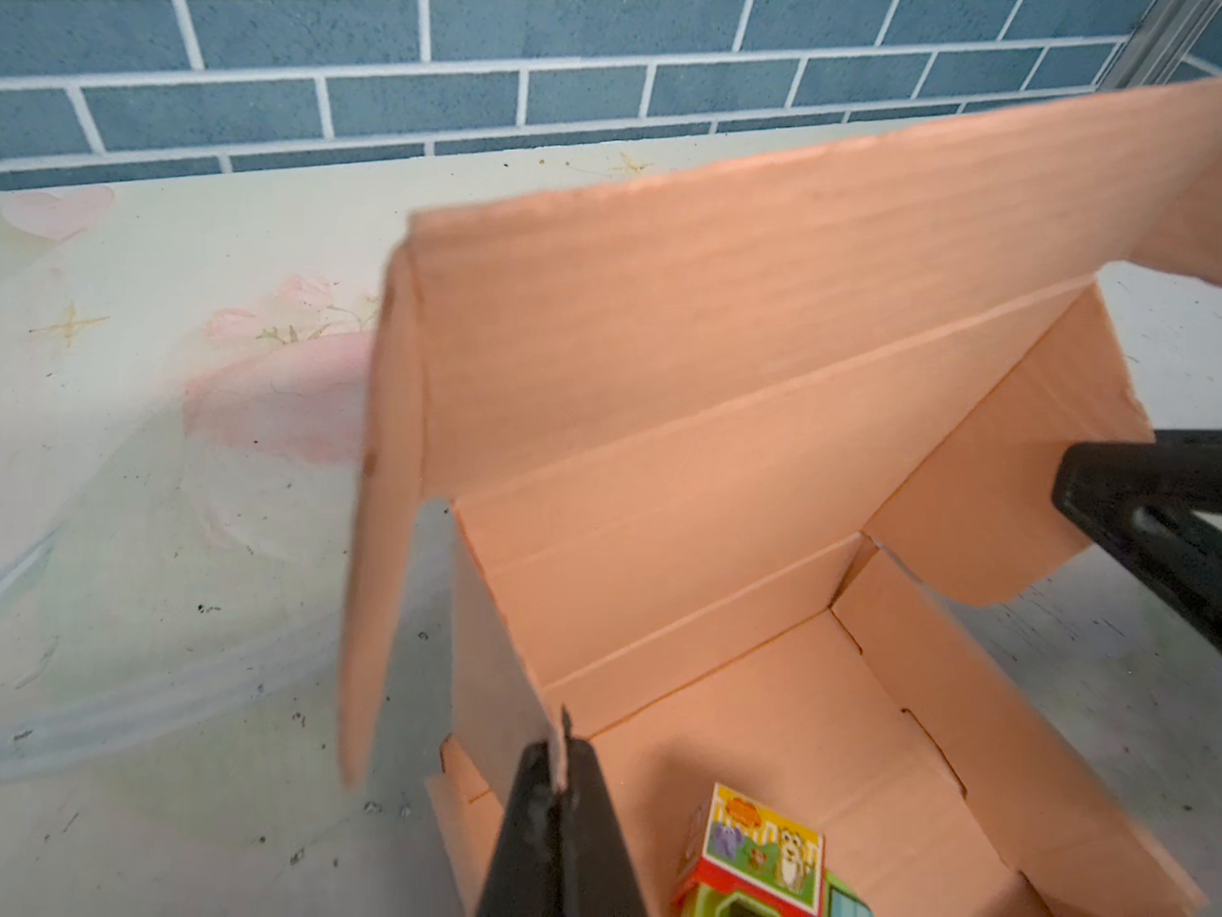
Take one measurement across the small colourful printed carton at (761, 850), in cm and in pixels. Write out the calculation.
Actual span ≈ 3.4 cm
Opposite edges: (688, 850), (825, 850)
Span in pixels = 825 - 688 = 137 px
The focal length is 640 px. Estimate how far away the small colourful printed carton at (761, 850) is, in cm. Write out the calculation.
Depth = focal length × actual span / span in pixels = 640 × 3.4 / 137 = 15.9 cm
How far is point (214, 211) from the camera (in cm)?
36.1
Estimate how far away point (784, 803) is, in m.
0.191
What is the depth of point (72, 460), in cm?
25.0
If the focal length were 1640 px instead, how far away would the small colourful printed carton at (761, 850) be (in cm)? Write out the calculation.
Depth = focal length × actual span / span in pixels = 1640 × 3.4 / 137 = 40.7 cm
